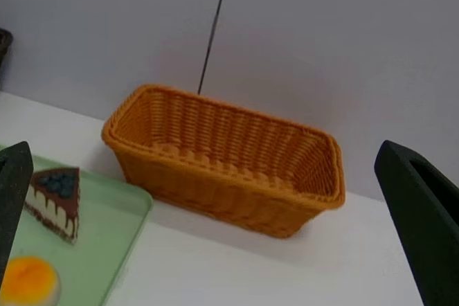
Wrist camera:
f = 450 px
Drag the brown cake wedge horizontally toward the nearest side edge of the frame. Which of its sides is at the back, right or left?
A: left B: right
B
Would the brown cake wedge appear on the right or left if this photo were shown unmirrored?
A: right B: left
B
